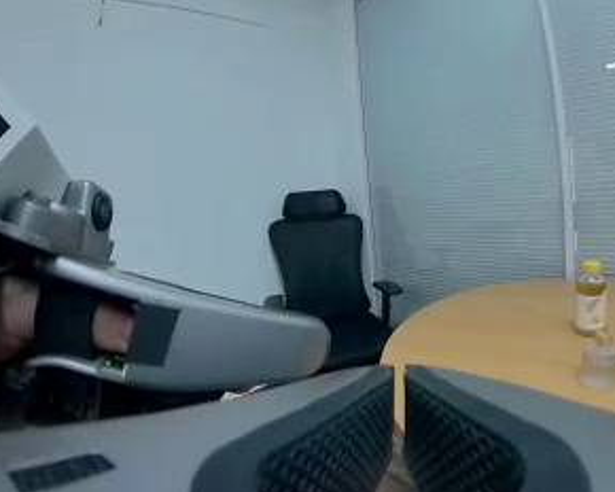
* **distant one of the spot at [126, 187], the spot at [285, 73]:** The spot at [285, 73]
* **direct distance the spot at [109, 293]–the spot at [213, 34]:** 1.87 m
* **depth to the spot at [412, 293]:** 1.66 m
* **lens-to-spot at [109, 293] distance:** 0.10 m
* **the spot at [563, 331] compared to the spot at [416, 104], nearer:** The spot at [563, 331]
* **the spot at [213, 34] depth (from camera):** 1.53 m
* **est. distance the spot at [126, 187] to the spot at [412, 293]:** 1.50 m
* **d(the spot at [563, 331], the spot at [416, 104]):** 1.23 m
